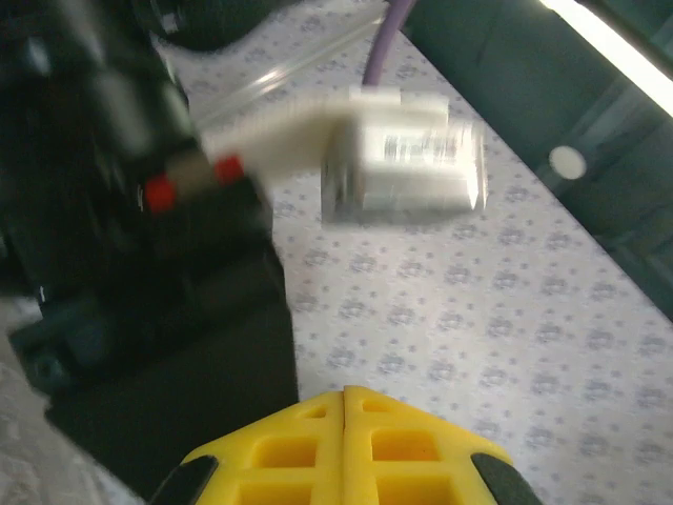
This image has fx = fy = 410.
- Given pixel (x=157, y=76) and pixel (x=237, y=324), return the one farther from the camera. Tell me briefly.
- The more distant is pixel (x=157, y=76).
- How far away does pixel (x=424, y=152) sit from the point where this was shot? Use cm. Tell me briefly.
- It's about 10.6 centimeters away.
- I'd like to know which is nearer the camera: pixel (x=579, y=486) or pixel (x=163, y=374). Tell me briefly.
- The nearer one is pixel (x=163, y=374).
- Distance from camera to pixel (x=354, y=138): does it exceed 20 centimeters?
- nope
